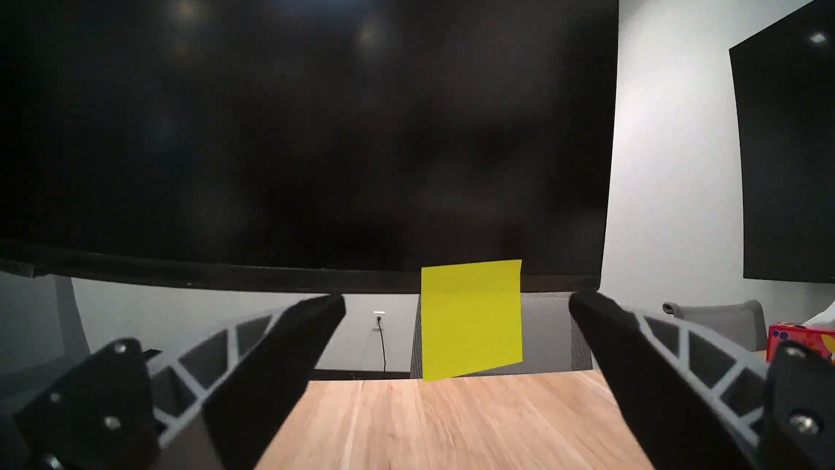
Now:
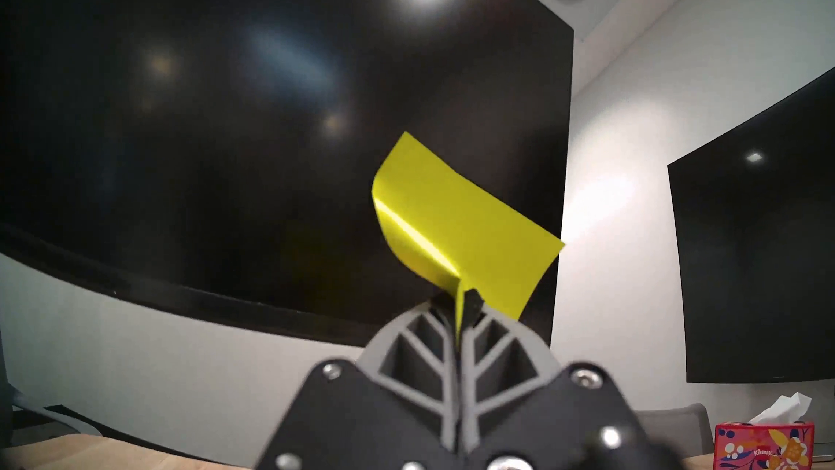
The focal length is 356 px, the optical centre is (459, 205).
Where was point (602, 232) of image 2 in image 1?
[658, 124]
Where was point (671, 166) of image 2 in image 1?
[732, 50]
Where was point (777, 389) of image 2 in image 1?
[833, 291]
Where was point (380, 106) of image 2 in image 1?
[412, 24]
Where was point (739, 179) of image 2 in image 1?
[802, 63]
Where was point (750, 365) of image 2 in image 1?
[809, 262]
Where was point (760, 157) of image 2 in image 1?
[823, 42]
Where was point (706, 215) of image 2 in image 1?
[769, 103]
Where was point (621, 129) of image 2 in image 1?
[676, 9]
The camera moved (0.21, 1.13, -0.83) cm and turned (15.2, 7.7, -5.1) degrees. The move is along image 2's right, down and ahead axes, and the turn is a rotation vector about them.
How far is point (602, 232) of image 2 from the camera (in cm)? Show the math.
Same point in image 1: (658, 124)
Lens distortion: small
Corrected for the turn = (658, 124) rotated by (-15.2, -7.7, 5.1) degrees = (598, 236)
Parallax in x = 598 - 602 = -4 px, too small to triangulate
Depth ≈ 216.2 cm
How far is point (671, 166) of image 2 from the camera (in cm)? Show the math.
Same point in image 1: (732, 50)
Lens distortion: too large to triangulate
Depth ≈ 158.7 cm
